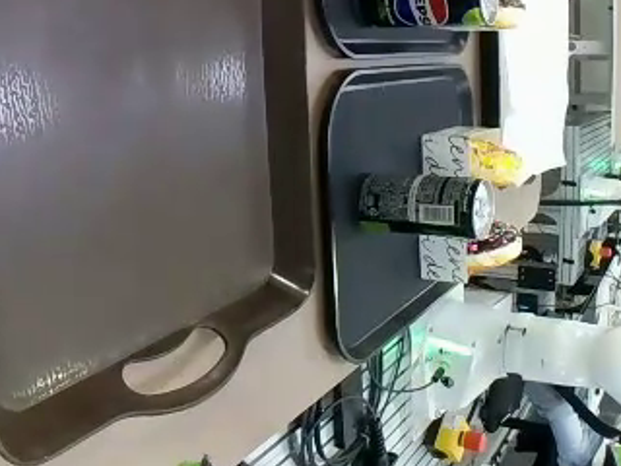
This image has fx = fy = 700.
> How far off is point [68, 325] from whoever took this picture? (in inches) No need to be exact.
about 14 in
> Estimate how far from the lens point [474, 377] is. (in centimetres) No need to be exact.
about 115 cm
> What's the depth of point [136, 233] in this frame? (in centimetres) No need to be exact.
about 40 cm
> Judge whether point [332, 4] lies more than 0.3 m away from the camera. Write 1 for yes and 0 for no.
1
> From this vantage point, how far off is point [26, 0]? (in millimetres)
about 314 mm
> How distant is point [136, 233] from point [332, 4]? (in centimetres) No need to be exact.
about 27 cm
